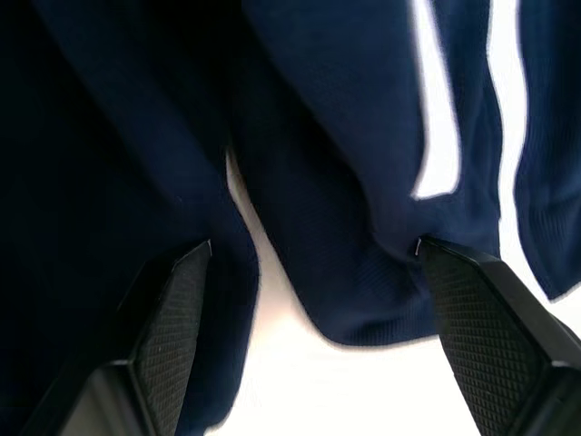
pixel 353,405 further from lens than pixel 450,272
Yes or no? yes
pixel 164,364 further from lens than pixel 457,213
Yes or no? no
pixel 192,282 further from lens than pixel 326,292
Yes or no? no
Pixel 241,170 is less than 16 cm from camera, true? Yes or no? yes
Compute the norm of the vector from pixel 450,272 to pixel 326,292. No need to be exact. It comes to 4 cm.
